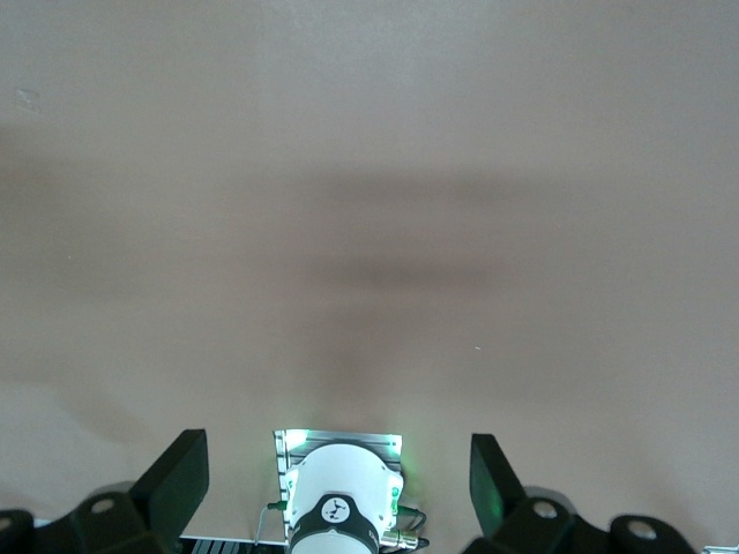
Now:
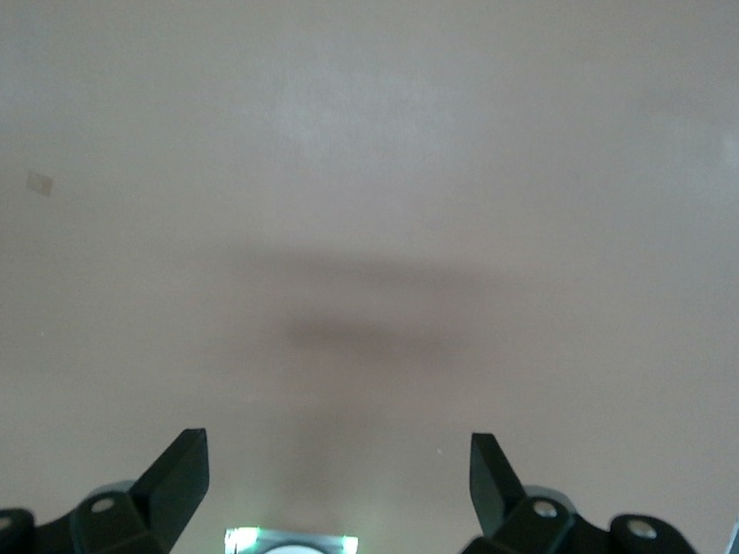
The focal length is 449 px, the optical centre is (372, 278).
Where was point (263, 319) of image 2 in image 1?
[279, 223]
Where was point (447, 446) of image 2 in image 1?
[486, 342]
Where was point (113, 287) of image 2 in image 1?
[125, 205]
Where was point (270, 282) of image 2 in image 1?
[280, 182]
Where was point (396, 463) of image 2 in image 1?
[434, 362]
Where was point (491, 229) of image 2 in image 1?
[522, 93]
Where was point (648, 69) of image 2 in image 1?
out of view
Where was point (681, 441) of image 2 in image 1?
out of view
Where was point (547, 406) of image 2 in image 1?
[597, 295]
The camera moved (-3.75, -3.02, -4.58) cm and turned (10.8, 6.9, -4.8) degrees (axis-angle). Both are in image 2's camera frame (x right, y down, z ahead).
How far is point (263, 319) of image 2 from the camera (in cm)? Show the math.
Same point in image 1: (279, 223)
Lens distortion: small
Without the rotation = (279, 223) rotated by (-10.8, -6.9, 4.8) degrees = (223, 297)
Shift in x = 223 − 263 = -40 px
Pixels from centre = 223 − 372 = -149 px
Depth = (focal length × move right − pixels from centre × move ahead) ÷ shift = (449 × (-3.75) − (-149) × (-4.58)) ÷ (-40) = (-1683.75 − 682.42) ÷ (-40) = -2366.17 ÷ (-40) = 59.2 cm
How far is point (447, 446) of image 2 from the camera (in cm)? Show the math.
Same point in image 1: (486, 342)
Lens distortion: small
Without the rotation = (486, 342) rotated by (-10.8, -6.9, 4.8) degrees = (424, 437)
Shift in x = 424 − 447 = -23 px
Pixels from centre = 424 − 372 = 52 px
Depth = (focal length × move right − pixels from centre × move ahead) ÷ shift = (449 × (-3.75) − 52 × (-4.58)) ÷ (-23) = (-1683.75 − (-238.16)) ÷ (-23) = -1445.59 ÷ (-23) = 62.9 cm
